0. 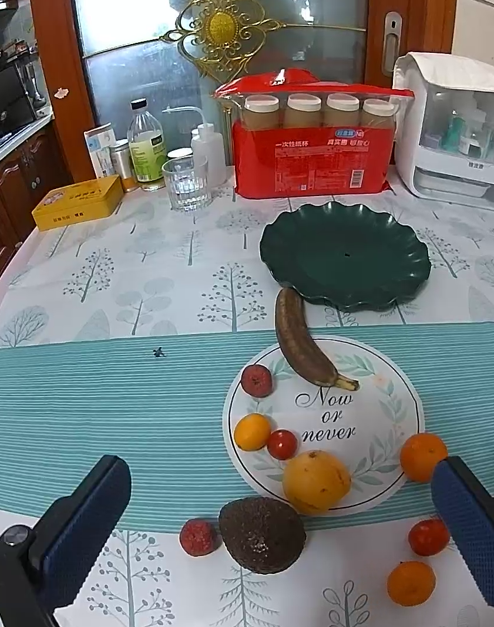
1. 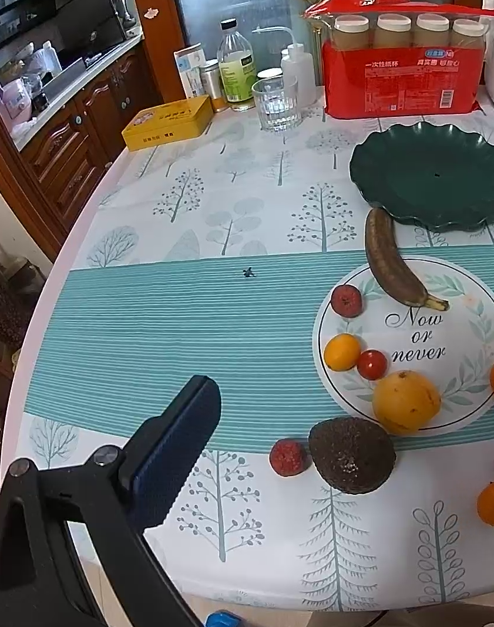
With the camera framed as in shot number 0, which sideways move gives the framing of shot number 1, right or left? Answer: Left
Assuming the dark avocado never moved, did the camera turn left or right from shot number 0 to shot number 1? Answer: Left
